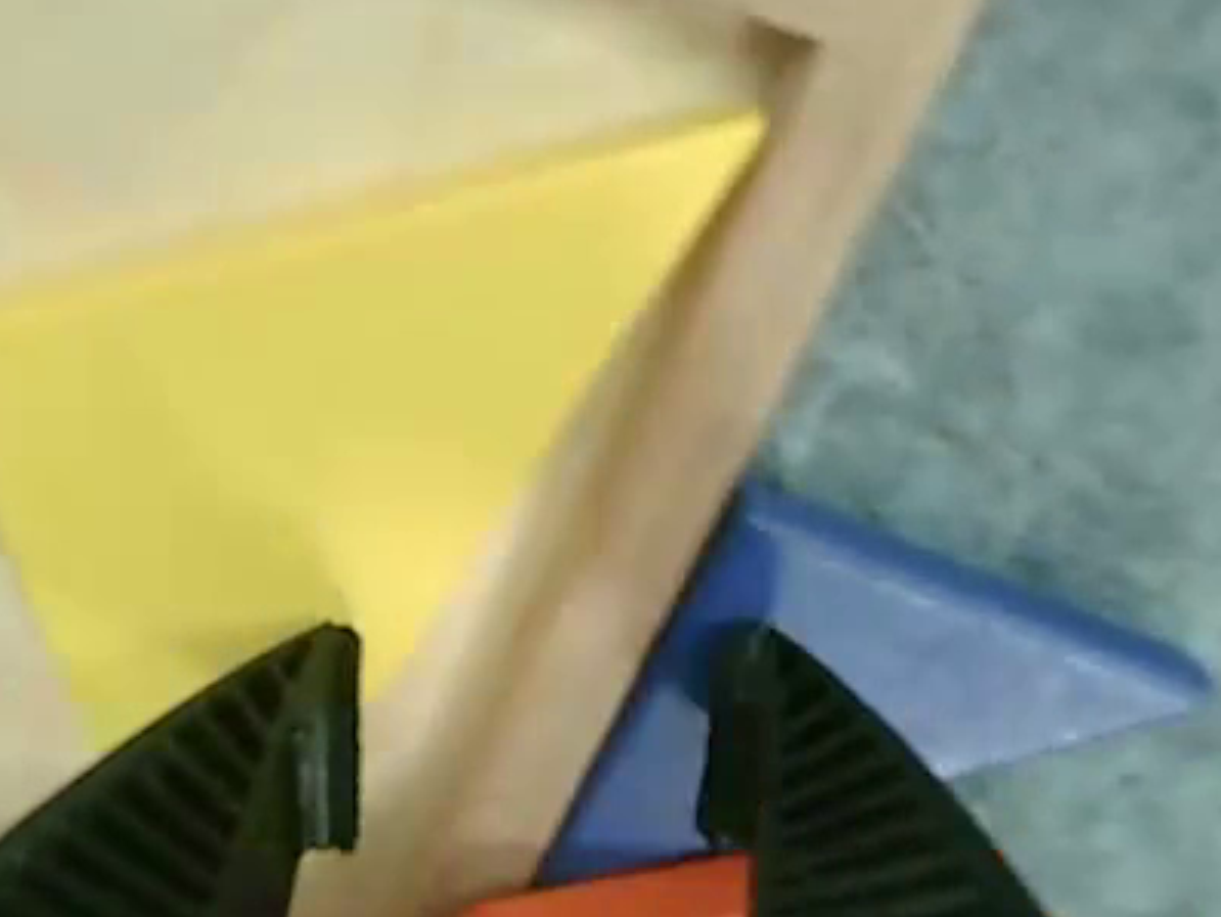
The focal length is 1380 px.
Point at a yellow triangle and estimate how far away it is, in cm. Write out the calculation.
Location: (323, 409)
Endpoints: (331, 206), (432, 624)
Size in the image = √((432 - 331)² + (624 - 206)²) = 430 px
Physical size ≈ 3.8 cm
Distance = focal length · physical size / size in the image = 1380 · 3.8 / 430 = 12.2 cm
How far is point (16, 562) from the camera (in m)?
0.119
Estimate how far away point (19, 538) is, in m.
0.118
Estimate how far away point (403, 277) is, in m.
0.108
